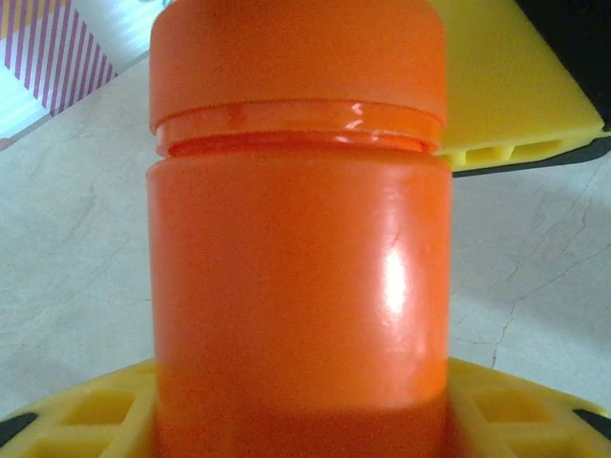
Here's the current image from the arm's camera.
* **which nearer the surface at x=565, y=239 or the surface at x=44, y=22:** the surface at x=565, y=239
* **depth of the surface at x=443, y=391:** 6.9 centimeters
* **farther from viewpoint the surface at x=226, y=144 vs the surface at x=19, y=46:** the surface at x=19, y=46
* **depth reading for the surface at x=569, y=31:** 7.9 centimeters
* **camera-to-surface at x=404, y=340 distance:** 6.1 centimeters
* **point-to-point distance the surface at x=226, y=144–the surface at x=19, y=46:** 43.2 centimeters
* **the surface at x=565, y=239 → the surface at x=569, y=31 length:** 25.8 centimeters
